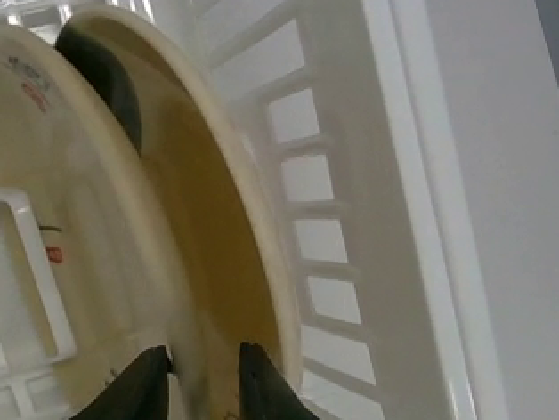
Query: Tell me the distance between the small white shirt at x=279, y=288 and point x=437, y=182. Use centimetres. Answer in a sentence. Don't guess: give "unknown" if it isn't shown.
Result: unknown
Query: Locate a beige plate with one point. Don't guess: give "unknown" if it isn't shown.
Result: x=56, y=161
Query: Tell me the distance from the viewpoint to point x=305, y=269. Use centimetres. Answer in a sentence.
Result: Its depth is about 23.3 cm.
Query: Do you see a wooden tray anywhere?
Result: no
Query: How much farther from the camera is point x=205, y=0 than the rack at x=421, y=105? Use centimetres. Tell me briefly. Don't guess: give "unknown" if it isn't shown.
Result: About 8.4 cm.
